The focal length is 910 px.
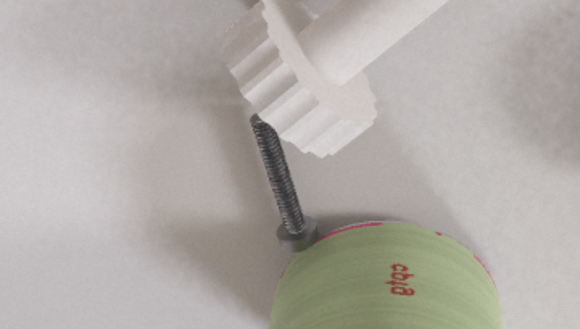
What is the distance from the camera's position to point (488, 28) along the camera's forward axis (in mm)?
220

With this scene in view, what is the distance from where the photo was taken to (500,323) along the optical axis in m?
0.244

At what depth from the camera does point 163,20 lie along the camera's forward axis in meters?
0.229

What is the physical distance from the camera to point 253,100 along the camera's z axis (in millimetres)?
197

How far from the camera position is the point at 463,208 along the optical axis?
0.250 metres

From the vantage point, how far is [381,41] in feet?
0.645

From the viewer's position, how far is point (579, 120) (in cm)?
23.1

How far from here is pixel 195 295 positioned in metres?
0.277

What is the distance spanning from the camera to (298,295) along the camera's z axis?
23.9cm
